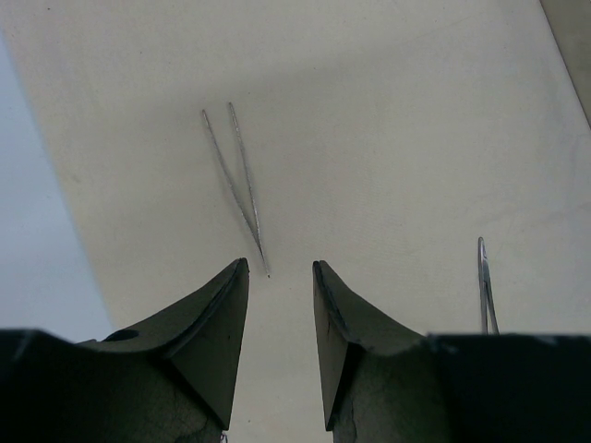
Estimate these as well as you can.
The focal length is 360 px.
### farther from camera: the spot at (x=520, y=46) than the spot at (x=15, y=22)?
Yes.

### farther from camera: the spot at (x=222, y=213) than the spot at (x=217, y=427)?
Yes.

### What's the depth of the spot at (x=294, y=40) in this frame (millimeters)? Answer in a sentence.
The spot at (x=294, y=40) is at a depth of 260 millimeters.

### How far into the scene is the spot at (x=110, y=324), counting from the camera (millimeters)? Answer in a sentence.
From where the picture was taken, the spot at (x=110, y=324) is about 295 millimeters away.

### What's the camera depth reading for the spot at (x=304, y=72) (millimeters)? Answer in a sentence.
The camera sees the spot at (x=304, y=72) at a depth of 267 millimeters.

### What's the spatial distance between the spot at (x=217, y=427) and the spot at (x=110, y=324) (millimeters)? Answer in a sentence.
From the spot at (x=217, y=427) to the spot at (x=110, y=324) it is 243 millimeters.

